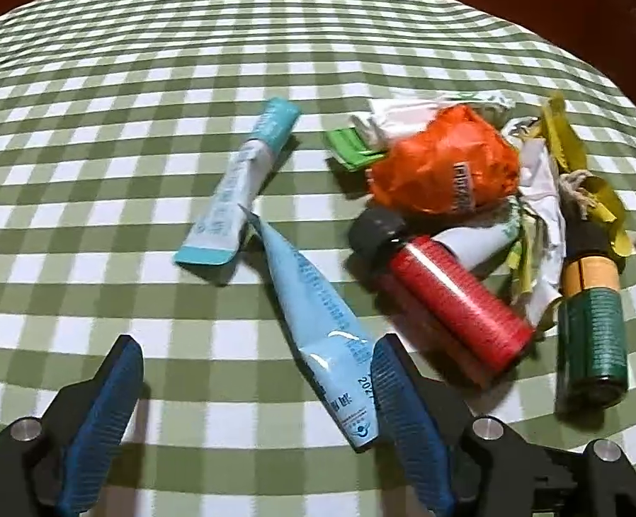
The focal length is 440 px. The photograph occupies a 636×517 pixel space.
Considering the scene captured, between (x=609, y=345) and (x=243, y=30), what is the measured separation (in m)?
0.318

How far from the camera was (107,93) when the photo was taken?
22.3 centimetres

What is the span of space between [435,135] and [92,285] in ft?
0.452

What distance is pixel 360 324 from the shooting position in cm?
13.7

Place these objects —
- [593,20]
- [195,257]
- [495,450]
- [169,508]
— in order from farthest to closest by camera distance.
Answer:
1. [593,20]
2. [195,257]
3. [169,508]
4. [495,450]

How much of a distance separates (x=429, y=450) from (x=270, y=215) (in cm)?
11.6

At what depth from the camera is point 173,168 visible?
186mm

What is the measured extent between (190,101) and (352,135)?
0.314 ft

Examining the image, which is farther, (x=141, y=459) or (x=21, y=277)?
(x=21, y=277)

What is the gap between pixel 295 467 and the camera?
0.381ft

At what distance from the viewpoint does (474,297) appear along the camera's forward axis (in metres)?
0.128

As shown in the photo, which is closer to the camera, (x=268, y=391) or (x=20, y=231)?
(x=268, y=391)

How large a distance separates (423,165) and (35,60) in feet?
0.976

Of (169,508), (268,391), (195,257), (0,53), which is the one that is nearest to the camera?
(169,508)

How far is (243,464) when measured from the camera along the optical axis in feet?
0.379

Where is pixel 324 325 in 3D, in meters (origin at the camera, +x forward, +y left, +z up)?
(0.133, -0.002, -0.020)

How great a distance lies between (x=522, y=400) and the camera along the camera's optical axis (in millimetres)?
131

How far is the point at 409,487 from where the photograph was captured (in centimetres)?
11.4

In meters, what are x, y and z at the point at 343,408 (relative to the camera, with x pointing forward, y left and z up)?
(0.123, -0.008, -0.044)

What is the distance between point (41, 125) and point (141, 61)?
0.267 feet

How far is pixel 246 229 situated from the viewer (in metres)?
0.165

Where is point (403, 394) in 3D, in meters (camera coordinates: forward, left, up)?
(0.096, -0.020, -0.031)

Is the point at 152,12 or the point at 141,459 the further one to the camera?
the point at 152,12
